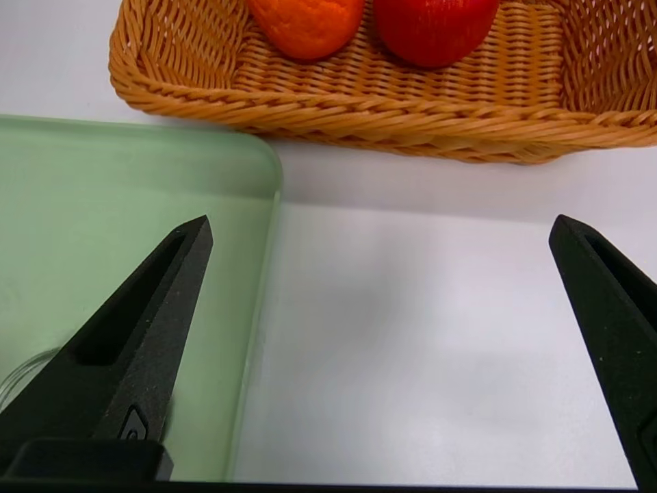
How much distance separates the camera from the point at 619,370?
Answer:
Looks like 92 millimetres.
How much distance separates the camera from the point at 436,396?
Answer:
Looks like 252 millimetres.
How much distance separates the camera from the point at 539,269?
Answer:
Looks like 274 millimetres.
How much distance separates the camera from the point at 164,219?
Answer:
Looks like 299 millimetres.
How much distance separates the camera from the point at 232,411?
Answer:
Looks like 255 millimetres.
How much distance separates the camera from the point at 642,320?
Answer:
Looks like 85 millimetres.
